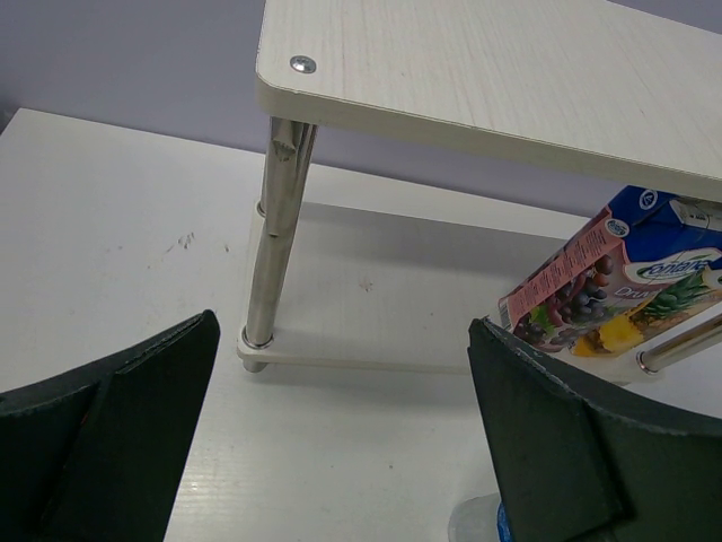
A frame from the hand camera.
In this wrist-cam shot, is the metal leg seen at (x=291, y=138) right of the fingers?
No
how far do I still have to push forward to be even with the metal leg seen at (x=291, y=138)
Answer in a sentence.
The forward distance from the fingertips along the gripper's pointing direction to the metal leg seen at (x=291, y=138) is 110 mm.
